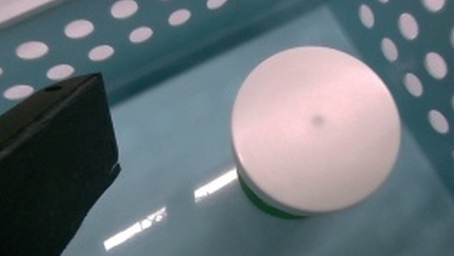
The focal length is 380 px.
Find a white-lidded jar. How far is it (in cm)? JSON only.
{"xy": [315, 128], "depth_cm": 8.8}
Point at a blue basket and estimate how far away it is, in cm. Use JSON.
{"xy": [447, 28], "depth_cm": 10.4}
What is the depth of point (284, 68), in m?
0.092
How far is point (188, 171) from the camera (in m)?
0.139
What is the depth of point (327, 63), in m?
0.093
